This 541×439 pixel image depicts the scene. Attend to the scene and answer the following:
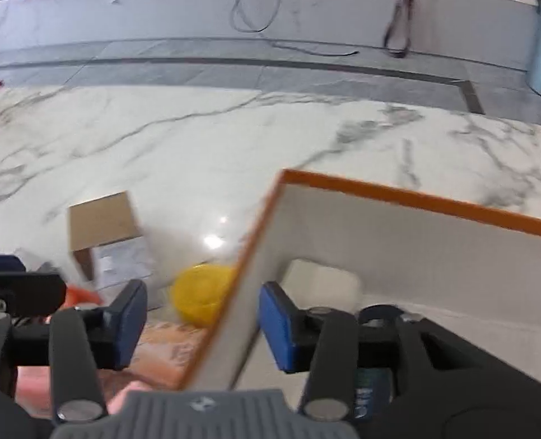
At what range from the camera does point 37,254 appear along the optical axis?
1.215 ft

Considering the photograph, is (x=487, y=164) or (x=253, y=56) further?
(x=253, y=56)

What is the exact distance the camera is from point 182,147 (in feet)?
1.58

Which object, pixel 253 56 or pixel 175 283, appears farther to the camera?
pixel 253 56

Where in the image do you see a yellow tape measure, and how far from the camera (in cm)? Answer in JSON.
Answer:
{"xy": [199, 288], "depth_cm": 32.1}

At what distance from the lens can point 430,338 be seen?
0.284ft

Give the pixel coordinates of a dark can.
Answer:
(373, 380)

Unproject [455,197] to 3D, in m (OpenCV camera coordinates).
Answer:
(0.197, -0.021, 0.414)

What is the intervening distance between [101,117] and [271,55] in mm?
1161

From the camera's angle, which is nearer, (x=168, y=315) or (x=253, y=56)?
(x=168, y=315)

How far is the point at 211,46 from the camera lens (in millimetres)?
1647

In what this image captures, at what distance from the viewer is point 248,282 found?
23.7 centimetres

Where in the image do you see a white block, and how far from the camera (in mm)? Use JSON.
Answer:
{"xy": [320, 282], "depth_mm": 308}

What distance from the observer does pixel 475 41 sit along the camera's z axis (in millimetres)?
1454

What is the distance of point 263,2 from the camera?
1.53 metres

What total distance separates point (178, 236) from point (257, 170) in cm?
11.7

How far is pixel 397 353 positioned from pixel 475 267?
22.1 centimetres

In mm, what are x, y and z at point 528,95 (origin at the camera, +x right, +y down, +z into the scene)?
(1017, -444, 1352)

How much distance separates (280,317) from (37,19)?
7.466ft

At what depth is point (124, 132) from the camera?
511 millimetres
